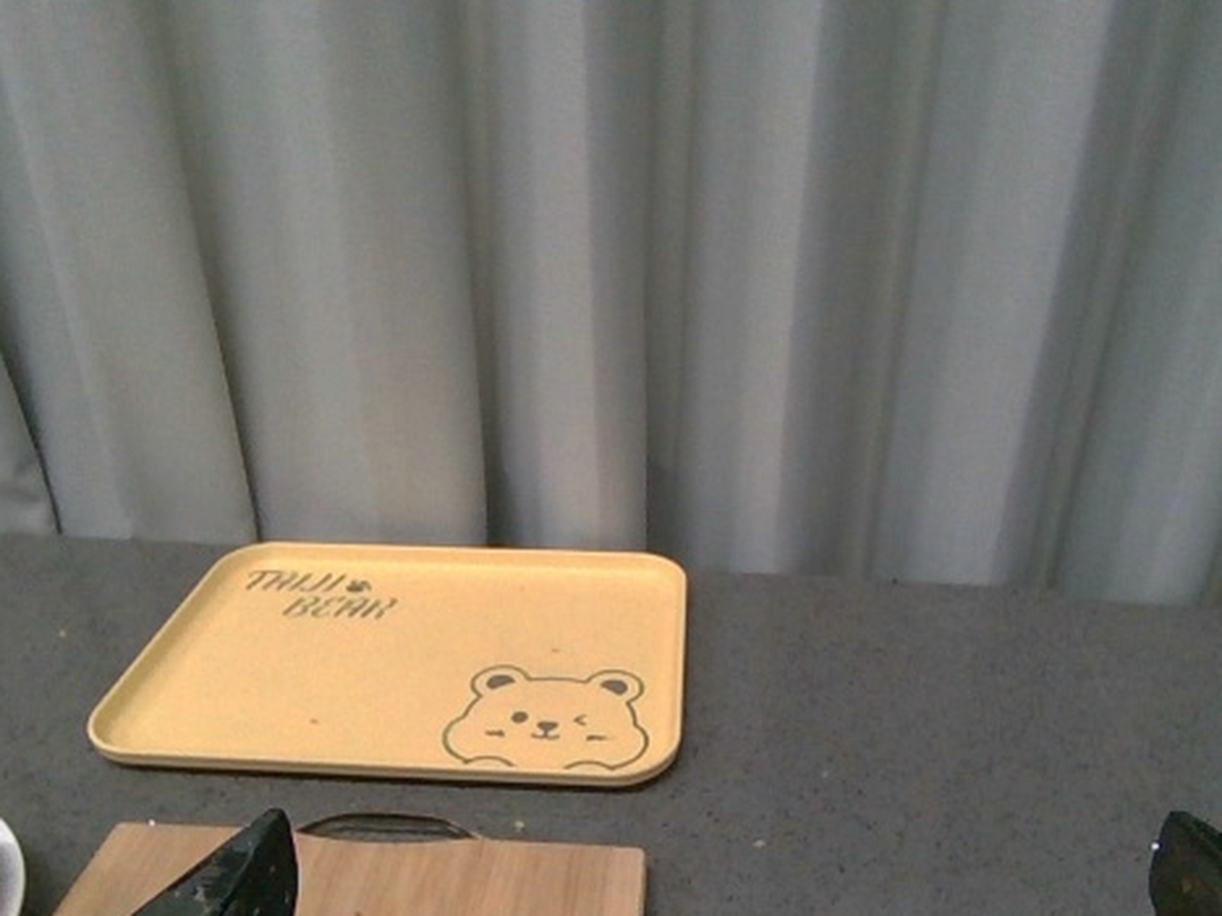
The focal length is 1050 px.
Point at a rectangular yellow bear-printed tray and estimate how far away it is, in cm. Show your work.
Position in the image: (320, 658)
Edges: (145, 650), (681, 672)
Size in pixels = sqrt((681 - 145)^2 + (672 - 650)^2) = 536 px
Actual size ≈ 31.4 cm
Distance = focal length * actual size / size in pixels = 1050 * 31.4 / 536 = 61.5 cm
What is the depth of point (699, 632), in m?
0.650
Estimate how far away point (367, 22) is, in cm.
54.9
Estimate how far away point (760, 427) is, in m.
0.676
